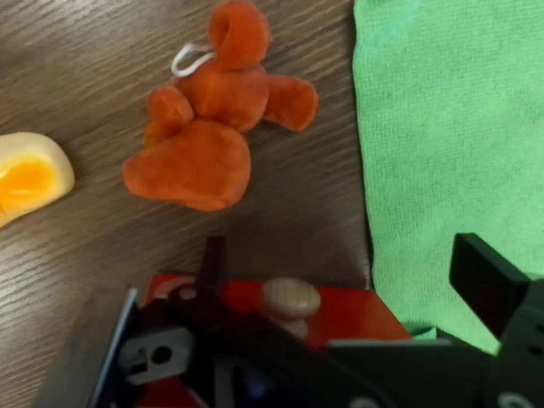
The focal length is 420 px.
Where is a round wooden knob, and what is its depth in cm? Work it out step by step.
Location: (292, 299)
Edges: (262, 298), (319, 298)
Size in the image = 319 - 262 = 57 px
True size ≈ 2.6 cm
Depth = focal length · true size / size in the image = 420 · 2.6 / 57 = 19.2 cm
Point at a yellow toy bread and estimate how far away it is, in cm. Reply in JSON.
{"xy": [7, 176], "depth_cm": 16.6}
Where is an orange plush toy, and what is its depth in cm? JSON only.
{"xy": [188, 170], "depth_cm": 15.8}
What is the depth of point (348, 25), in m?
0.181
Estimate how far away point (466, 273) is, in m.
0.150
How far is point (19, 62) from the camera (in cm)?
17.5
